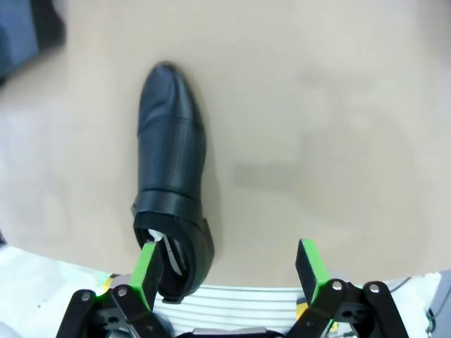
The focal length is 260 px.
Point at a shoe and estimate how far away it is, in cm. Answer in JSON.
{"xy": [171, 133], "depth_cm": 26.0}
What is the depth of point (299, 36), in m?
0.242
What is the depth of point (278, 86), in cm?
26.5
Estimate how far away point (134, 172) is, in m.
0.341
